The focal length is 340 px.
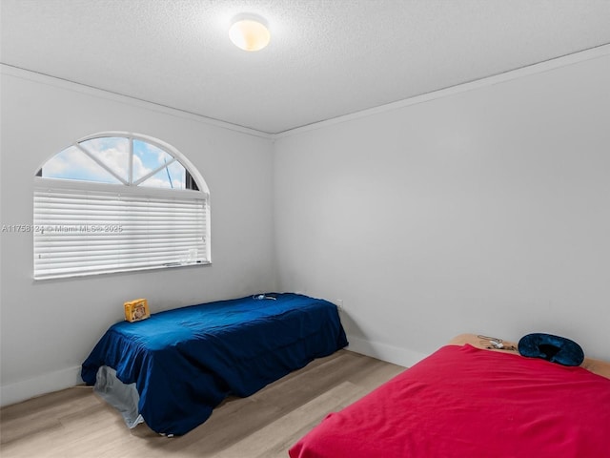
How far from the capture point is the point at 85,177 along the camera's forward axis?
2.99 meters

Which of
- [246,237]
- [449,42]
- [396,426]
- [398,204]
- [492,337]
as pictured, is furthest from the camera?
[246,237]

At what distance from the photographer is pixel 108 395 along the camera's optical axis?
8.77 ft

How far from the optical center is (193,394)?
2.45 meters

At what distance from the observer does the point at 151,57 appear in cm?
240

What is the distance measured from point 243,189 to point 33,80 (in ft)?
6.95

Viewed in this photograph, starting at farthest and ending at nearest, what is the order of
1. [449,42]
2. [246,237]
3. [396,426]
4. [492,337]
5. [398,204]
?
[246,237], [398,204], [492,337], [449,42], [396,426]

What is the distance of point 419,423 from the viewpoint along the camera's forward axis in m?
1.43

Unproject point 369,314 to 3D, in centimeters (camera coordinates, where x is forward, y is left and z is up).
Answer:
(353, -66, -88)

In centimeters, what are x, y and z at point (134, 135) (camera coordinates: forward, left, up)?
(323, 161, 89)

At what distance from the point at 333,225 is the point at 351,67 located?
171 cm

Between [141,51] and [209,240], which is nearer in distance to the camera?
[141,51]

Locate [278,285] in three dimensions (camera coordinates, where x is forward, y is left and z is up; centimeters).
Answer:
(441, 34, -73)

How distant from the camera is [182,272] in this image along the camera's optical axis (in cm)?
354

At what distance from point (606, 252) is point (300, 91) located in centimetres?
257

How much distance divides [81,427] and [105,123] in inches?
93.9

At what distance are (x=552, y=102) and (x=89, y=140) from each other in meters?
3.75

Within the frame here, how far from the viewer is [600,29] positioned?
82.4 inches

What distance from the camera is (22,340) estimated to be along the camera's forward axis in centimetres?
260

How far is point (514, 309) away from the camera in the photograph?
2.64 m

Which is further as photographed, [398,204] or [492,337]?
[398,204]

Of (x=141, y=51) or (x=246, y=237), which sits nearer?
(x=141, y=51)

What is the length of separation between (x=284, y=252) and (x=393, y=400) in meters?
2.84
